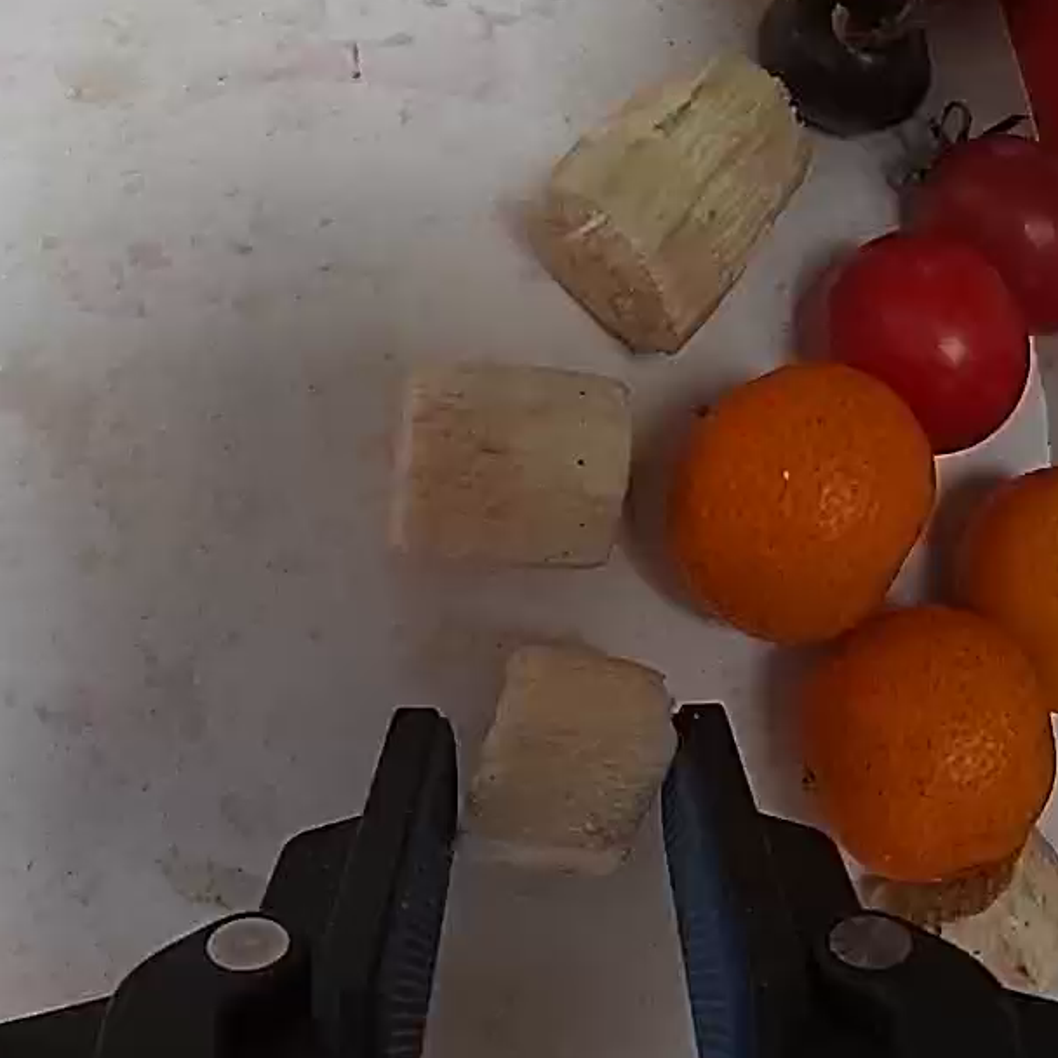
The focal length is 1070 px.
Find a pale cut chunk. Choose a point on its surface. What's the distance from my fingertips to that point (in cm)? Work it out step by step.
Where the fingertips would meet: pixel (550, 740), depth ≈ 13.1 cm
Pale cut chunk: pixel (573, 756), depth ≈ 10.9 cm
Forward = object depth - fingertip depth = 10.9 - 13.1 = -2.2 cm
Right of the fingertips ≈ 0.2 cm
Down from the fingertips ≈ -0.4 cm
Distance = sqrt(forward^2 + right^2 + down^2) = sqrt((-2.2)^2 + 0.2^2 + (-0.4)^2) = 2.2 cm
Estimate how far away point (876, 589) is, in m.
0.127
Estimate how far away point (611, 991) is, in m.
0.131
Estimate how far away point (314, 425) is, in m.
0.139
